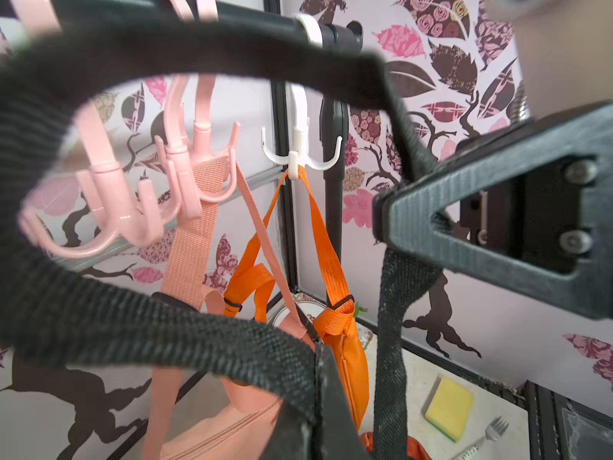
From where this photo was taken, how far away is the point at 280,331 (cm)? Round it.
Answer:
Approx. 8 centimeters.
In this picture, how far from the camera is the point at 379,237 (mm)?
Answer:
Approx. 84 millimeters.
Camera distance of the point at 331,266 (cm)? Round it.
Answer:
Approx. 30 centimeters.
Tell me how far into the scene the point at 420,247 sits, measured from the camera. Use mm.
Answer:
Approx. 82 millimeters.
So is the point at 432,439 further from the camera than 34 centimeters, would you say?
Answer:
Yes.
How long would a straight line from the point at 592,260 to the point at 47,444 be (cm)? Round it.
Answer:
Approx. 78 centimeters.
